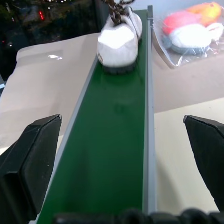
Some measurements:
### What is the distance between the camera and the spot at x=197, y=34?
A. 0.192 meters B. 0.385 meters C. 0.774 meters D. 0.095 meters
B

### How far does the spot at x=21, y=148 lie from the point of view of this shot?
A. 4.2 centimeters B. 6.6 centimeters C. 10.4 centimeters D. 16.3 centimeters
B

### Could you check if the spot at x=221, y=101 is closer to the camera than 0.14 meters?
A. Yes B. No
B

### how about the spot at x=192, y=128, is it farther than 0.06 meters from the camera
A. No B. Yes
B

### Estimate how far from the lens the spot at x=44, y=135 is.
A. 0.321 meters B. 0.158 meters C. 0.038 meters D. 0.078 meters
D

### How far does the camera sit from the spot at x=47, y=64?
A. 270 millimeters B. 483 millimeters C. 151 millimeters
B

